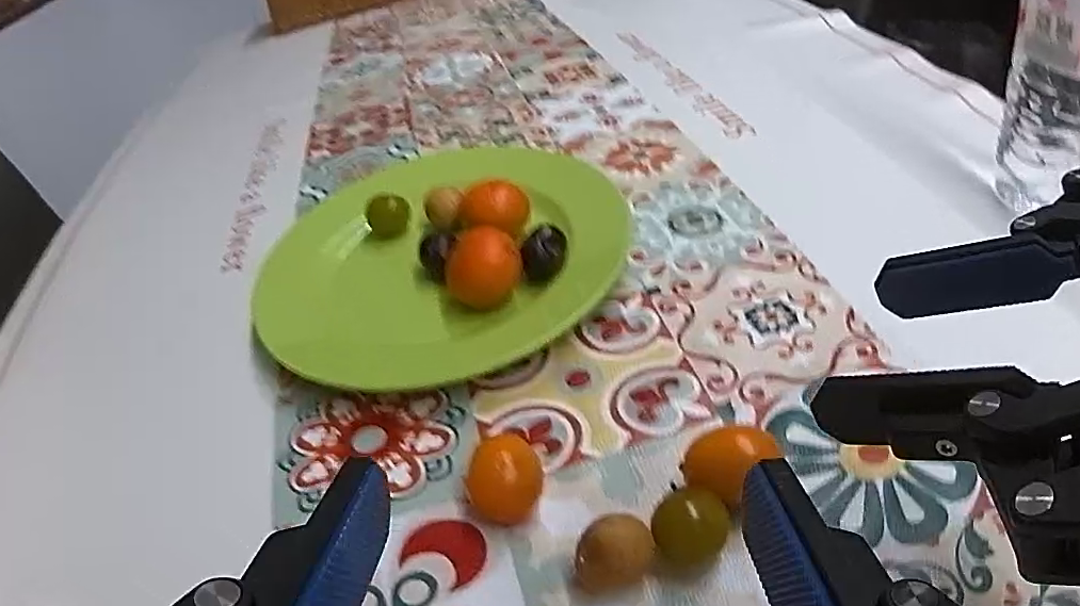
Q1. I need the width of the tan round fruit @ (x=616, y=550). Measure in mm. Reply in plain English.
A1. Looks like 27 millimeters.

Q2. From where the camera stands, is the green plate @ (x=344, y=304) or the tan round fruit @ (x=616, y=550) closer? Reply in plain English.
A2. Closer: the tan round fruit

